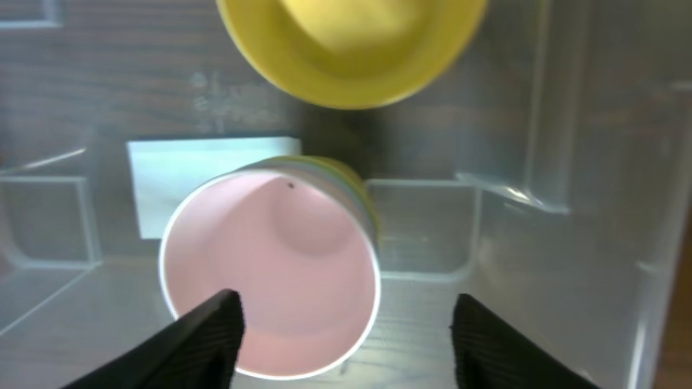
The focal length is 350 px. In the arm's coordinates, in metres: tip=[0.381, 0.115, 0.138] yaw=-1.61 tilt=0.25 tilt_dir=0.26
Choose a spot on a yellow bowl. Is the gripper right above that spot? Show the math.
Yellow bowl: at (351, 53)
Where the gripper would land: (360, 203)
Offset right in the picture ≈ -0.006 m
Offset up in the picture ≈ 0.093 m
Picture right, in the arm's axes = (cos(yaw), sin(yaw)) = (cos(-1.61), sin(-1.61)) = (-0.039, -0.999)
Picture up, in the arm's axes = (-sin(yaw), cos(yaw)) = (0.999, -0.039)
Move = offset right × picture right + offset up × picture up = -0.006 × (-0.039, -0.999) + 0.093 × (0.999, -0.039) = (0.093, 0.002) m
Target = tip + move = (0.381, 0.115) + (0.093, 0.002) = (0.474, 0.117) m
Distance to move = √(0.093² + 0.002²) = 0.093 m
Lined up (within 0.02 m)? 0.093 ≥ 0.02, so no
